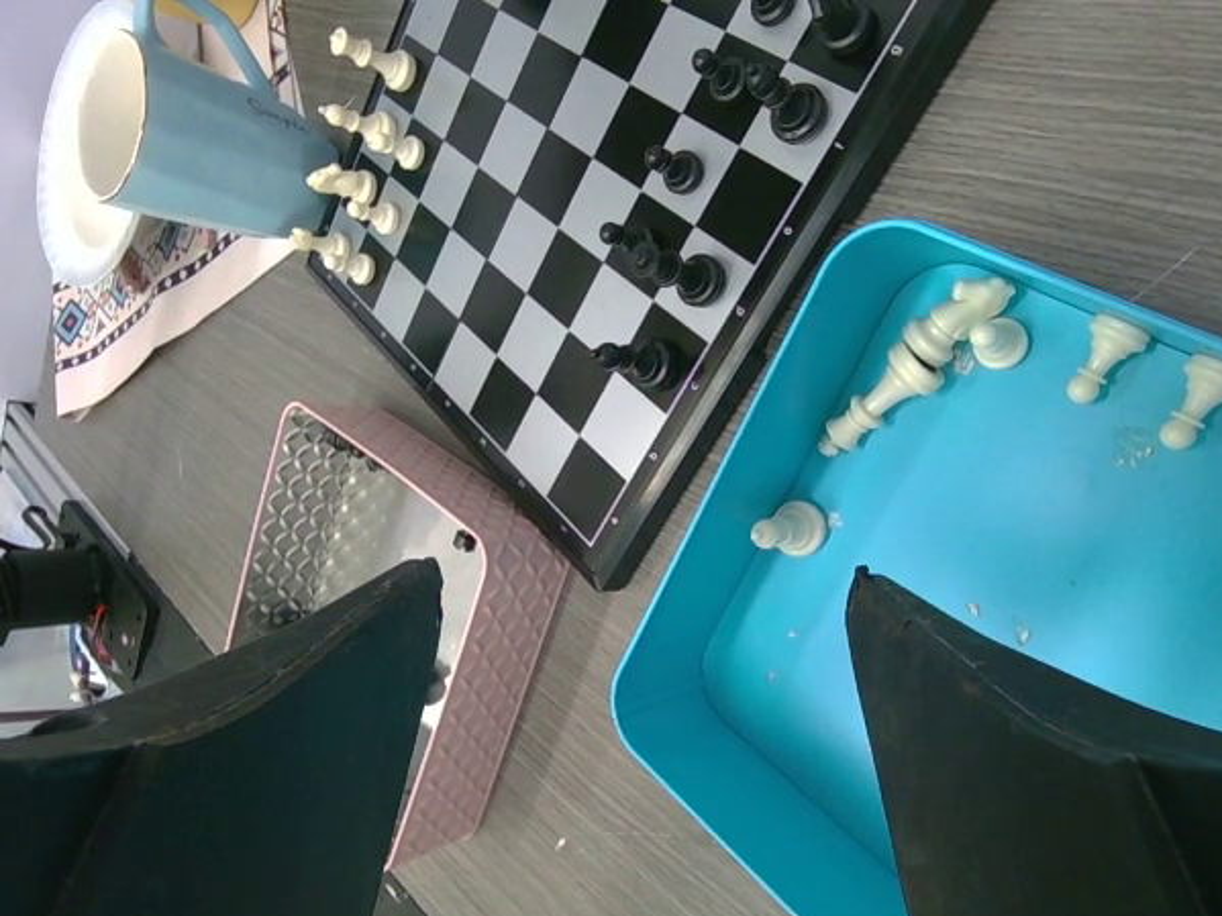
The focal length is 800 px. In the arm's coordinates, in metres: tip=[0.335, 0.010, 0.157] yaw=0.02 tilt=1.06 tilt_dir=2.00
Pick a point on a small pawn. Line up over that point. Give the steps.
Small pawn: pixel (796, 531)
Spot straight below the gripper: (897, 561)
Gap right in the picture ≈ -0.031 m
Gap up in the picture ≈ 0.010 m
Picture right, in the arm's axes = (cos(yaw), sin(yaw)) = (cos(0.02), sin(0.02)) = (1.000, 0.020)
Picture up, in the arm's axes = (-sin(yaw), cos(yaw)) = (-0.020, 1.000)
Move = gap right × picture right + gap up × picture up = -0.031 × (1.000, 0.020) + 0.010 × (-0.020, 1.000) = (-0.031, 0.009) m
Goal = tip + move = (0.335, 0.010) + (-0.031, 0.009) = (0.304, 0.019) m
Length of the move = √((-0.031)² + 0.009²) = 0.032 m
Lined up to begin with (within 0.02 m)? 0.032 ≥ 0.02, so no
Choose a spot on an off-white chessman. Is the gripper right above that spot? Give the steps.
Off-white chessman: pixel (396, 66)
Spot straight below the gripper: (897, 561)
Gap right in the picture ≈ -0.237 m
Gap up in the picture ≈ 0.239 m
Picture right, in the arm's axes = (cos(yaw), sin(yaw)) = (cos(0.02), sin(0.02)) = (1.000, 0.020)
Picture up, in the arm's axes = (-sin(yaw), cos(yaw)) = (-0.020, 1.000)
Move = gap right × picture right + gap up × picture up = -0.237 × (1.000, 0.020) + 0.239 × (-0.020, 1.000) = (-0.242, 0.234) m
Goal = tip + move = (0.335, 0.010) + (-0.242, 0.234) = (0.093, 0.244) m
Length of the move = √((-0.242)² + 0.234²) = 0.337 m
Lined up (within 0.02 m)? 0.337 ≥ 0.02, so no
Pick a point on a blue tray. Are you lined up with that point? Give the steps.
Blue tray: pixel (1139, 566)
Spot straight below the gripper: (897, 561)
Gap right in the picture ≈ 0.070 m
Gap up in the picture ≈ 0.001 m
Picture right, in the arm's axes = (cos(yaw), sin(yaw)) = (cos(0.02), sin(0.02)) = (1.000, 0.020)
Picture up, in the arm's axes = (-sin(yaw), cos(yaw)) = (-0.020, 1.000)
Move = gap right × picture right + gap up × picture up = 0.070 × (1.000, 0.020) + 0.001 × (-0.020, 1.000) = (0.070, 0.002) m
Goal = tip + move = (0.335, 0.010) + (0.070, 0.002) = (0.405, 0.012) m
Length of the move = √(0.070² + 0.002²) = 0.070 m
Lined up (within 0.02 m)? 0.070 ≥ 0.02, so no
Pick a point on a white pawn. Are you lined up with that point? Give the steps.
White pawn: pixel (1216, 382)
Spot straight below the gripper: (897, 561)
Gap right in the picture ≈ 0.090 m
Gap up in the picture ≈ 0.048 m
Picture right, in the arm's axes = (cos(yaw), sin(yaw)) = (cos(0.02), sin(0.02)) = (1.000, 0.020)
Picture up, in the arm's axes = (-sin(yaw), cos(yaw)) = (-0.020, 1.000)
Move = gap right × picture right + gap up × picture up = 0.090 × (1.000, 0.020) + 0.048 × (-0.020, 1.000) = (0.089, 0.050) m
Goal = tip + move = (0.335, 0.010) + (0.089, 0.050) = (0.424, 0.060) m
Length of the move = √(0.089² + 0.050²) = 0.102 m
Lined up (within 0.02 m)? 0.102 ≥ 0.02, so no
